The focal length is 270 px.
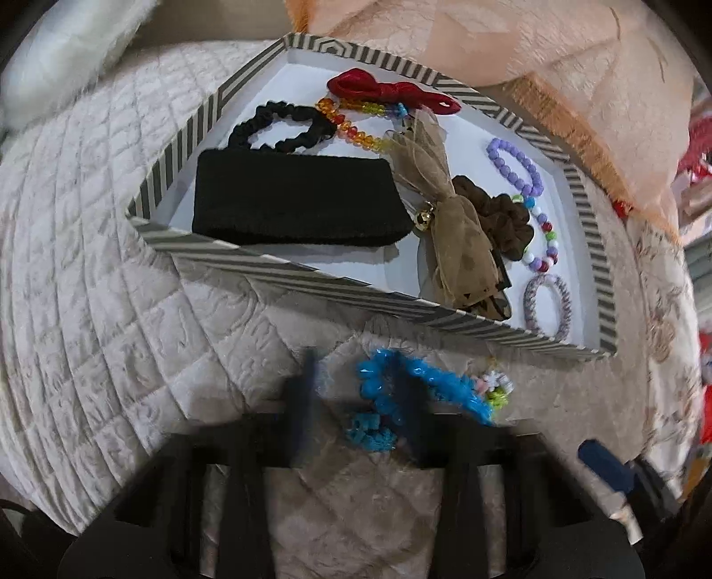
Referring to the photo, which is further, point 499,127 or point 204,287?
point 499,127

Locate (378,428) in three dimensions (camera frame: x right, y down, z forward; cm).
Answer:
(1.2, 6.2, 11.4)

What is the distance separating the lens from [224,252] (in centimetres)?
10.1

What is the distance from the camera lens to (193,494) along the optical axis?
48 mm

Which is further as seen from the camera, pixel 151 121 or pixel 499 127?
pixel 499 127

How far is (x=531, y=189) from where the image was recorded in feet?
0.665

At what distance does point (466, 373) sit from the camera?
0.141 m

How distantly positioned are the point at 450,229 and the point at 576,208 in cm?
20.8

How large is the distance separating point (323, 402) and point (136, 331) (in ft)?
0.332

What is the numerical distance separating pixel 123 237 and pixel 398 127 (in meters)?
0.210

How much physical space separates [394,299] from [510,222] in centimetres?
10.8

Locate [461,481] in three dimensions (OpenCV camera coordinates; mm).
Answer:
(27, 46, 51)

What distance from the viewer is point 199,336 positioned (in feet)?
0.377

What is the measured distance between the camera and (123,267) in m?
0.113

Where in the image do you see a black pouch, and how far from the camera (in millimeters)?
(294,201), 116 millimeters

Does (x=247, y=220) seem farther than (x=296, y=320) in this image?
No

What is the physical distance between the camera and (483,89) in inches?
9.90

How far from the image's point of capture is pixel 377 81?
205 mm
